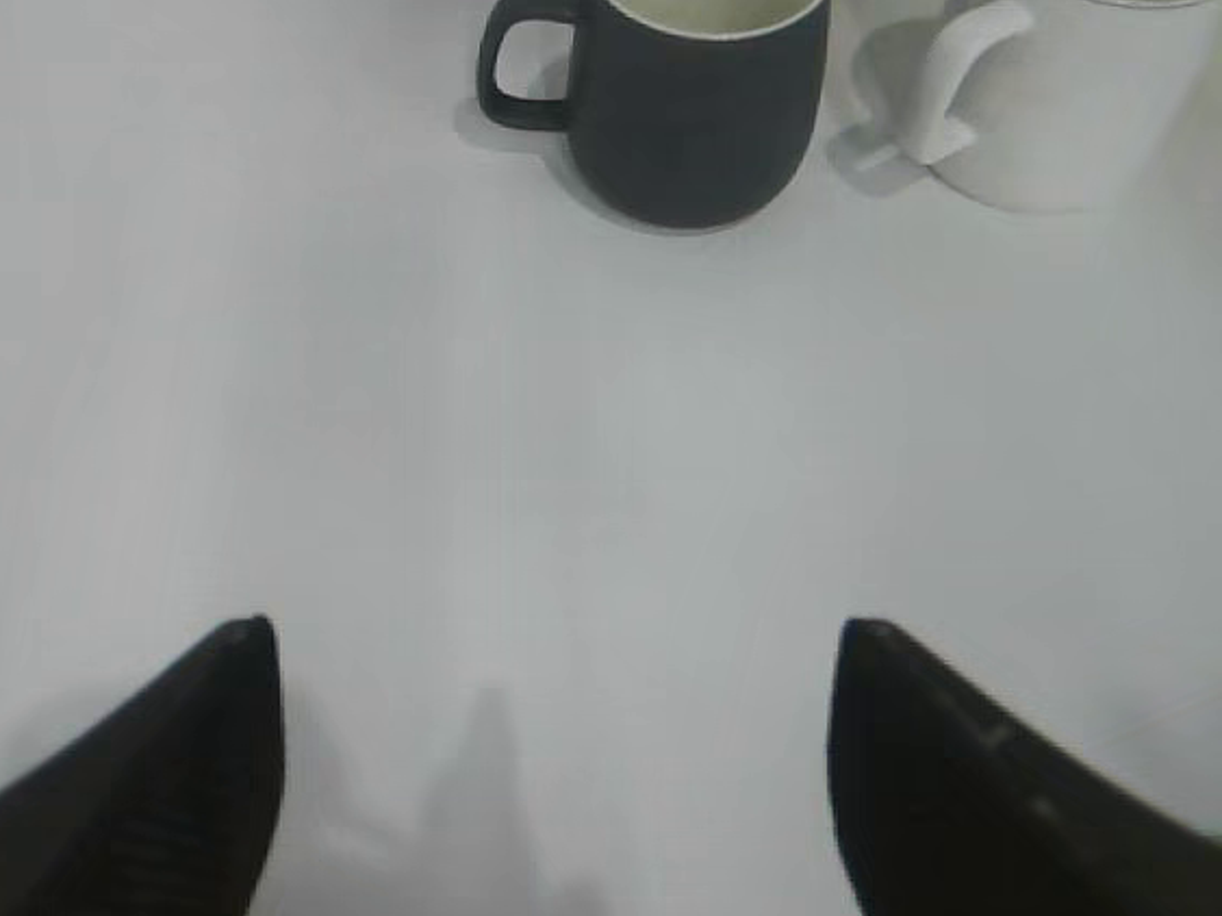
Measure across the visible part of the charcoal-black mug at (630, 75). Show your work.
Real span ≈ 12.0 cm
Opposite edges: (478, 75), (821, 75)
Apparent span = 821 - 478 = 343 px
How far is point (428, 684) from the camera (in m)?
0.288
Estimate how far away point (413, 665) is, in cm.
29.1
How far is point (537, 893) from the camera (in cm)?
25.8
